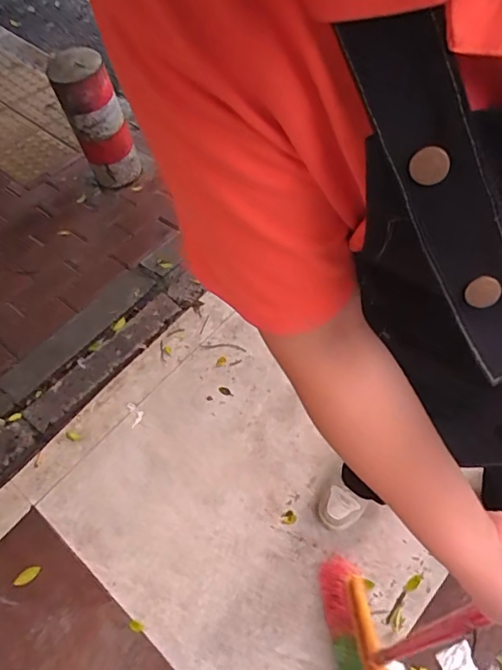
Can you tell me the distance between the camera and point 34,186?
5.453 feet

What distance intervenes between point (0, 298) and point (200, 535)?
821mm

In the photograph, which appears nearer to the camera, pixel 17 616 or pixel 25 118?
pixel 17 616

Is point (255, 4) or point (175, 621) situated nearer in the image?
point (255, 4)

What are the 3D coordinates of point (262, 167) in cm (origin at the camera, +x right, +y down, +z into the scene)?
(0.5, -7.5, 23.7)

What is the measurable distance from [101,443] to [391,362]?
3.306 feet

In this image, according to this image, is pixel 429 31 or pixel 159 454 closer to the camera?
pixel 429 31

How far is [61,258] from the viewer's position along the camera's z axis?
149.2 cm

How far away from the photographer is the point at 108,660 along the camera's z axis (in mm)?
1029

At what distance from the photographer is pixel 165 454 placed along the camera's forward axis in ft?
3.988

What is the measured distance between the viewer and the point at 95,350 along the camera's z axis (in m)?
1.317

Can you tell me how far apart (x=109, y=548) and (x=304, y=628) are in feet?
1.416

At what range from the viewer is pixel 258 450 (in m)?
1.210

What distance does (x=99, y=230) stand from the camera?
5.098 ft

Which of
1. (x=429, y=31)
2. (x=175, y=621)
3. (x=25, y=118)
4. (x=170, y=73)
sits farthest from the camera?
(x=25, y=118)

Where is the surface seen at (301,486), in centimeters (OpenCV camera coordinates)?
(11.1, 33.3, 116.4)

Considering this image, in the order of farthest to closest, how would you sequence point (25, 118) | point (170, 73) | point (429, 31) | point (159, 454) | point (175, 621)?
point (25, 118) > point (159, 454) > point (175, 621) > point (170, 73) > point (429, 31)

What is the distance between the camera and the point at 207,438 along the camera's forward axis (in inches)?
48.31

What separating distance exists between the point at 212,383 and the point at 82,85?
807 millimetres

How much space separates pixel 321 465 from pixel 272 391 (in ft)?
0.728

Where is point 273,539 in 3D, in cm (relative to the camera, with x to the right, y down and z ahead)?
(4.6, 43.1, 111.3)

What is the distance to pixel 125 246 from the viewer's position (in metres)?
1.508

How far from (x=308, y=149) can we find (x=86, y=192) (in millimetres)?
1531
